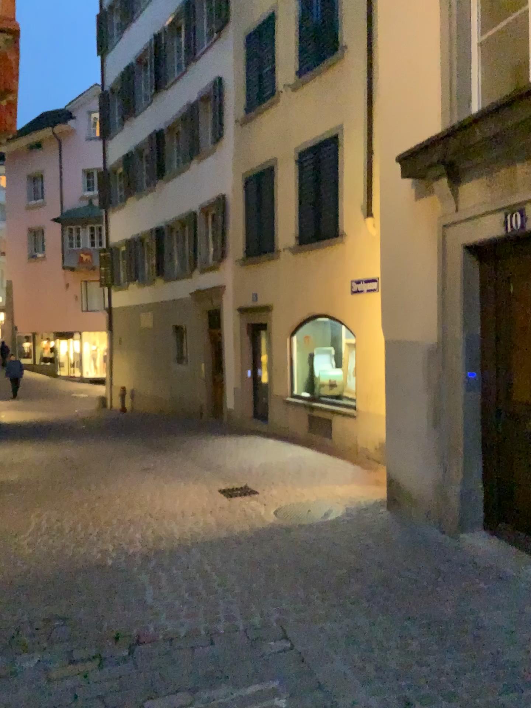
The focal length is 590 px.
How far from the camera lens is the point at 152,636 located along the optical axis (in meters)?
3.19

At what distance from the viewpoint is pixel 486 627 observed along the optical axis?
10.3 ft

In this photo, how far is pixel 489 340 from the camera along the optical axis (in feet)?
15.3

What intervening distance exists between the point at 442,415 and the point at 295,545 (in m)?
1.60

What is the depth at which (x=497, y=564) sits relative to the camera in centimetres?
407

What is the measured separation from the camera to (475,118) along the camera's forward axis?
4.04 m

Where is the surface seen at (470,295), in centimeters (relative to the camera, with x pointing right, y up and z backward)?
(163, 40, -468)

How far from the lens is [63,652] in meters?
3.05

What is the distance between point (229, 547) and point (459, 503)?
74.6 inches

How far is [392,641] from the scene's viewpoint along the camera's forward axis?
3.03m

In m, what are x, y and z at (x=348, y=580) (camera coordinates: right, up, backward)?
(0.55, -1.54, -3.87)

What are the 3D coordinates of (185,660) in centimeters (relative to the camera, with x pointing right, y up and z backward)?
(-39, -155, -291)

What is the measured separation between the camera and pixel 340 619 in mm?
3309

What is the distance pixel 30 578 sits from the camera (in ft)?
13.4
